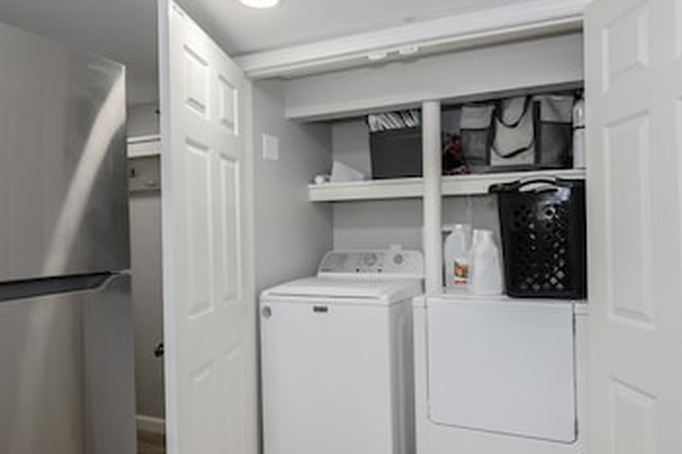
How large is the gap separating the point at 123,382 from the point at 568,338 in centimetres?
153

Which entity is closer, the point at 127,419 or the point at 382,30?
the point at 127,419

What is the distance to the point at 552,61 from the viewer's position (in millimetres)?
1984

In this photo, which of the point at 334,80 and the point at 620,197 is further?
the point at 334,80

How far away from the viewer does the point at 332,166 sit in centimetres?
297

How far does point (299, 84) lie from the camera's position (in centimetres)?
261

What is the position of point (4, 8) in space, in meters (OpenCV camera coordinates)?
(-1.30, -0.85, 1.97)

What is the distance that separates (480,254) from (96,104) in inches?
59.5

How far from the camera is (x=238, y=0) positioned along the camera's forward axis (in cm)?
184

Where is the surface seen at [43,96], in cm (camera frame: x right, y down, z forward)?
(-70, -31, 119)

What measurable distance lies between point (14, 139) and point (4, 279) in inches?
12.4

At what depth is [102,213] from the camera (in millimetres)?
1327

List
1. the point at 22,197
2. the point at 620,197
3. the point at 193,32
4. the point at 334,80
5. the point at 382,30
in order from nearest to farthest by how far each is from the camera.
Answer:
the point at 22,197
the point at 620,197
the point at 193,32
the point at 382,30
the point at 334,80

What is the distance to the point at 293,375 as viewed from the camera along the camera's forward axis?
229cm

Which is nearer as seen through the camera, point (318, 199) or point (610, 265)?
point (610, 265)

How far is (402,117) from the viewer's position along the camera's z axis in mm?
2484

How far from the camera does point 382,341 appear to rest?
2073 millimetres

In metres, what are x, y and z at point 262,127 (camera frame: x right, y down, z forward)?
(-0.38, -0.50, 2.42)

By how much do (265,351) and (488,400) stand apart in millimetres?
1101

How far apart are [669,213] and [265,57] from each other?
1.85 m

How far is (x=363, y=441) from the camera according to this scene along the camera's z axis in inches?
83.5

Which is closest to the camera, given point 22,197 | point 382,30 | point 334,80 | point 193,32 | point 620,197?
point 22,197

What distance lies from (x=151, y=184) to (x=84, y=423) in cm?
211
